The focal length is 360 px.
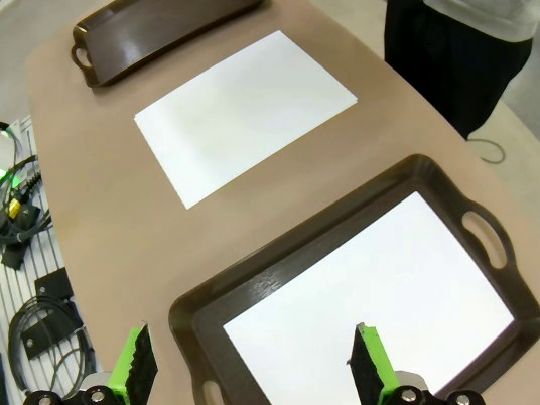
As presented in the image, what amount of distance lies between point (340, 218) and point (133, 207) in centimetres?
29.3

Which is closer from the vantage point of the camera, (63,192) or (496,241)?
(496,241)

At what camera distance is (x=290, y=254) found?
1.439ft

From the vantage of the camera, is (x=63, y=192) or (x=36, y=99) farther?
(x=36, y=99)

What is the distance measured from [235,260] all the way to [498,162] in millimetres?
1466

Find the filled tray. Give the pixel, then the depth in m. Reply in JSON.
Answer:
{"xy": [200, 312], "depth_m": 0.422}

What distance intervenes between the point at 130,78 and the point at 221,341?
49.6cm

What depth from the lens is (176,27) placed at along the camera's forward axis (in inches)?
25.81

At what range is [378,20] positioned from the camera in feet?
6.017

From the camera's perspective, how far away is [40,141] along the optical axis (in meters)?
0.599

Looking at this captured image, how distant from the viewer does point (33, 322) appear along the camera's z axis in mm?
591

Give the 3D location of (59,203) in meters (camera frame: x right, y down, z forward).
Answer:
(-0.346, -0.003, 0.532)

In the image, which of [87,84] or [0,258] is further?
[0,258]

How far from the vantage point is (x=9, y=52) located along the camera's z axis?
2.251 m

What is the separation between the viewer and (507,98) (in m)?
1.540

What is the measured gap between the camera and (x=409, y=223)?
17.14 inches

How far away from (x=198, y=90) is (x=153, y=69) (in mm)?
121

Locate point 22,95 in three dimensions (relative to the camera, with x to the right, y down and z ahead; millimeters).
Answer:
(-1641, -750, 1971)
